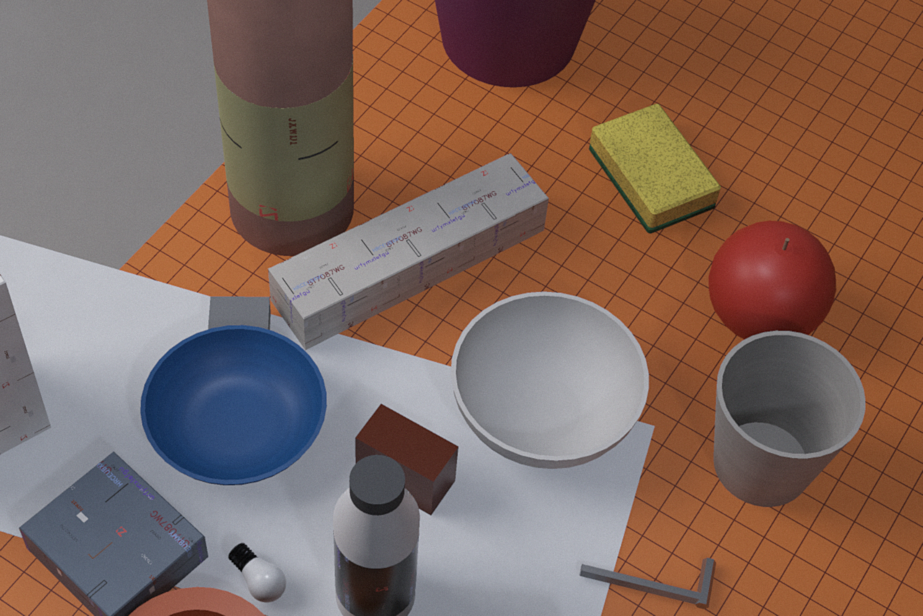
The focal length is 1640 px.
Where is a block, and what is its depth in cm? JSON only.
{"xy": [412, 453], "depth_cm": 100.5}
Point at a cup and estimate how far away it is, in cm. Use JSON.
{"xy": [782, 414], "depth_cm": 106.7}
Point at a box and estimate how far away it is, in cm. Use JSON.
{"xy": [114, 540], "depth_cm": 97.9}
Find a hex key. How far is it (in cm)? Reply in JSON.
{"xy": [657, 587], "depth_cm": 100.3}
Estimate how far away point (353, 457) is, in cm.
105.2
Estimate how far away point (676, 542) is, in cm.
103.0
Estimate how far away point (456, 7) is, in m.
1.17
